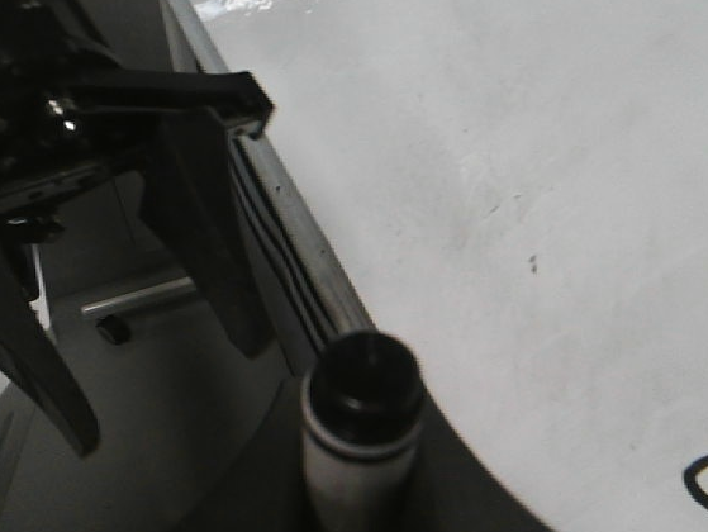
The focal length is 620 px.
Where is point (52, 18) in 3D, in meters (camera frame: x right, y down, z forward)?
(-0.082, -0.067, 0.167)

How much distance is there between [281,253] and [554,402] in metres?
0.189

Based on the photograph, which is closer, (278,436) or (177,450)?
(278,436)

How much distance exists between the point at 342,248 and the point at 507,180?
0.103 m

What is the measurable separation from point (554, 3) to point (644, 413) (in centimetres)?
19.4

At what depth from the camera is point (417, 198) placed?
331 mm

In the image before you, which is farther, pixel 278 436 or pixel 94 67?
pixel 94 67

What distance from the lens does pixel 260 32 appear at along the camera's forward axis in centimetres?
46.2

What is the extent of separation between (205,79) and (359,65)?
212 mm

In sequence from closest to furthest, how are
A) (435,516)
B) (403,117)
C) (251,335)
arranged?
(435,516) → (251,335) → (403,117)

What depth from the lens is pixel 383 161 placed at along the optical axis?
0.354m

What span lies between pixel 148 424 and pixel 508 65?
111.0 centimetres

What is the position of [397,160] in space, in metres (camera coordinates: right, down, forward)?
(0.024, -0.059, 0.347)

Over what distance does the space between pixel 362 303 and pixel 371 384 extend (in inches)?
10.28

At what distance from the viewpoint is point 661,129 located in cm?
25.6

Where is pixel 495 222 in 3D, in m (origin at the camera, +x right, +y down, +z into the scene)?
(0.068, -0.021, 0.297)

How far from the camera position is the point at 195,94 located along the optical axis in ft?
0.624

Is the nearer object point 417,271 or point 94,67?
point 94,67

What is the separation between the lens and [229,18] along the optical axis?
489 mm

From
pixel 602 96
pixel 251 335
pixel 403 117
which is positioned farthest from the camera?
pixel 403 117

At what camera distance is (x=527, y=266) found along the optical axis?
281 mm

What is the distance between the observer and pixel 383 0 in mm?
387

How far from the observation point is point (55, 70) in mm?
163
